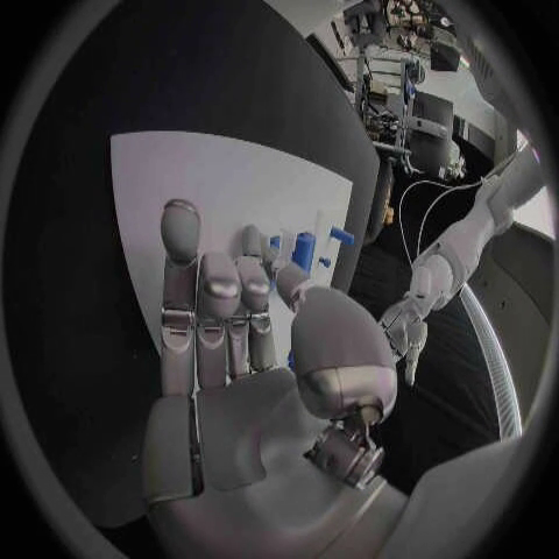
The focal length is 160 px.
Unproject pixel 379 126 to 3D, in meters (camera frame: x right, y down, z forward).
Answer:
(0.867, -1.019, 0.896)

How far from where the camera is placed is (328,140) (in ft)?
0.627

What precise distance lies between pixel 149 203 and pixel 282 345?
0.269 m

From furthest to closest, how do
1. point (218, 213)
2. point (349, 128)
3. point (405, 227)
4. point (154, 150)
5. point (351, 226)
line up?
point (405, 227), point (351, 226), point (349, 128), point (218, 213), point (154, 150)

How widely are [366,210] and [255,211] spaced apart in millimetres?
552

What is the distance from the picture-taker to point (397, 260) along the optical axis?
7.734 feet

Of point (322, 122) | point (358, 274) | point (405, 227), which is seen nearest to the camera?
point (322, 122)

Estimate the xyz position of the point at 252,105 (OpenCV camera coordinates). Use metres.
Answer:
(-0.018, -0.113, 0.097)

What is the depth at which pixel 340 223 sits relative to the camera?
316 millimetres

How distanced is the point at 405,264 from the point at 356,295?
69.70 inches

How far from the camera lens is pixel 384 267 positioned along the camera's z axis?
2.054 m

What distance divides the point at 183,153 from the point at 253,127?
0.062 m

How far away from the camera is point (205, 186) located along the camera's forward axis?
96 mm

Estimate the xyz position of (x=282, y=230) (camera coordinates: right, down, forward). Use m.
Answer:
(0.009, -0.044, 0.174)

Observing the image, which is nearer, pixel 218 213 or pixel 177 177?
pixel 177 177

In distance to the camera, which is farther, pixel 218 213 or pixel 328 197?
pixel 328 197

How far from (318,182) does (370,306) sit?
1.485 meters

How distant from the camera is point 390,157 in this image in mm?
1006

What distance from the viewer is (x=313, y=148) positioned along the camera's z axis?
0.566 ft

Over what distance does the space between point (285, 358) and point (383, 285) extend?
1871 mm

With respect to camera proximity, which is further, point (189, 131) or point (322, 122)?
point (322, 122)

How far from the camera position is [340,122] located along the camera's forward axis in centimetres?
19.8

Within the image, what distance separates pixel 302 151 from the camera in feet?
0.524
